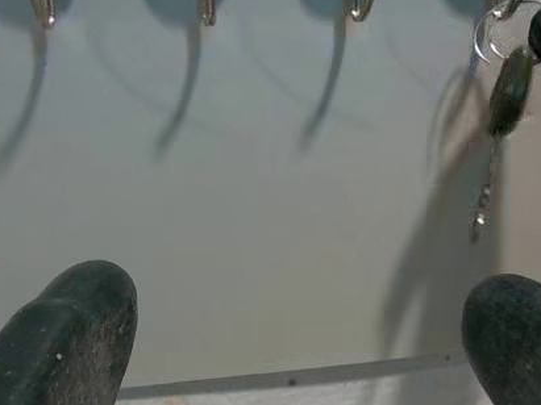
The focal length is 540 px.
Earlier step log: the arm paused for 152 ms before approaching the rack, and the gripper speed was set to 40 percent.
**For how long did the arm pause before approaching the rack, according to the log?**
The arm paused for 152 ms before approaching the rack.

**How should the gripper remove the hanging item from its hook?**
Grip gently, lift clear, then withdraw.

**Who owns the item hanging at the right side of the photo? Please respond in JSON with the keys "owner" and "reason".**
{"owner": null, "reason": "The photo does not show who owns the item, so this cannot be determined."}

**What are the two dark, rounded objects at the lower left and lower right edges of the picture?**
They appear to be the fingers of the gripper.

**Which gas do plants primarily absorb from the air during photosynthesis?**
Plants primarily absorb carbon dioxide from the air during photosynthesis.

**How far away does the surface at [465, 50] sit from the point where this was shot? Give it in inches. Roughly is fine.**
~10in

